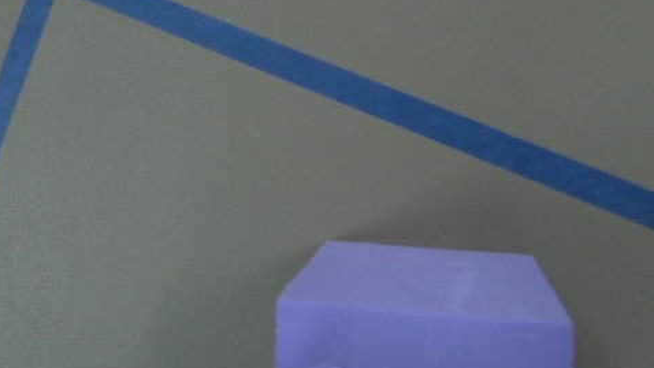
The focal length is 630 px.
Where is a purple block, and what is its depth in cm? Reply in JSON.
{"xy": [394, 333], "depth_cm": 11.8}
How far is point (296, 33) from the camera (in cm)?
19.6
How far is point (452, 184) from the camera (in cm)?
18.7
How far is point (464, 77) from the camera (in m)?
0.187
